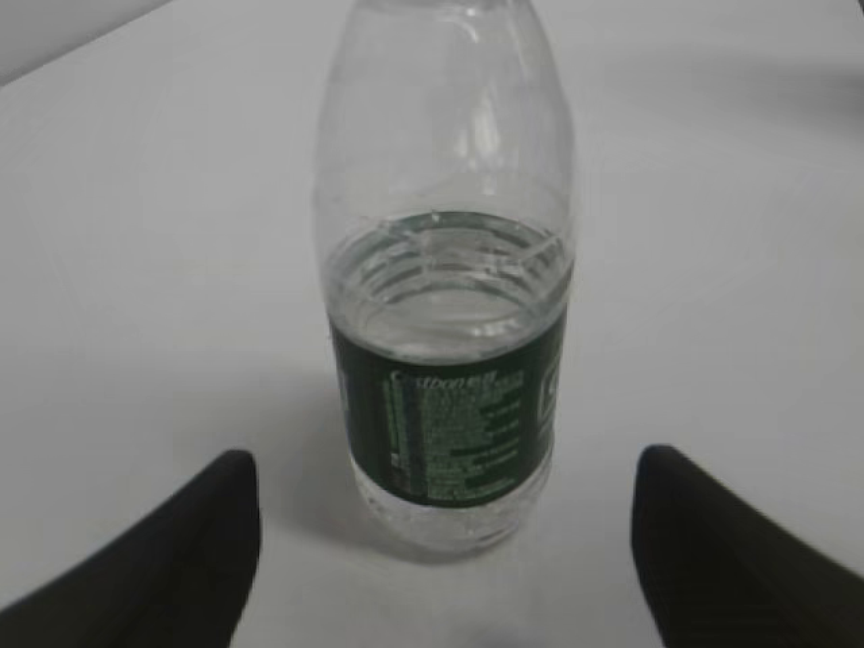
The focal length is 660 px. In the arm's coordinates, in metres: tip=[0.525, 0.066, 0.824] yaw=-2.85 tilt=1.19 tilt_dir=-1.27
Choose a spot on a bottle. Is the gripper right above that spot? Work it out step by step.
Bottle: pixel (451, 296)
Going straight down, the gripper lands: below the picture
Offset right in the picture ≈ 0.002 m
Offset up in the picture ≈ 0.048 m
Picture right, in the arm's axes = (cos(yaw), sin(yaw)) = (cos(-2.85), sin(-2.85)) = (-0.958, -0.287)
Picture up, in the arm's axes = (-sin(yaw), cos(yaw)) = (0.287, -0.958)
Move = offset right × picture right + offset up × picture up = 0.002 × (-0.958, -0.287) + 0.048 × (0.287, -0.958) = (0.012, -0.047) m
New position = tip + move = (0.525, 0.066) + (0.012, -0.047) = (0.537, 0.019) m
Distance to move = √(0.012² + (-0.047)²) = 0.049 m
Lined up (within 0.02 m)? 0.049 ≥ 0.02, so no
